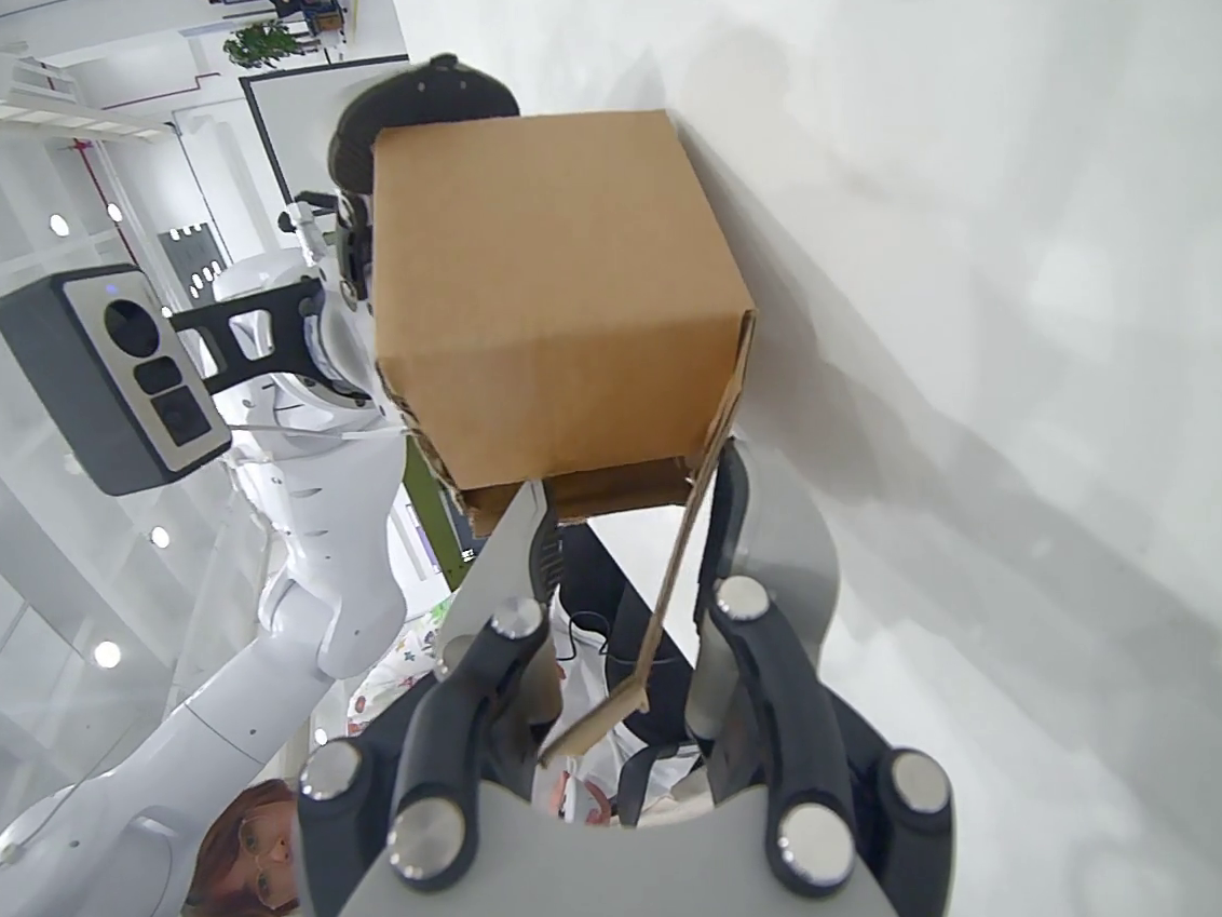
A gripper closing on the carton needs an opening of about 74 millimetres.
The estimated depth of the carton from the camera is 104 millimetres.
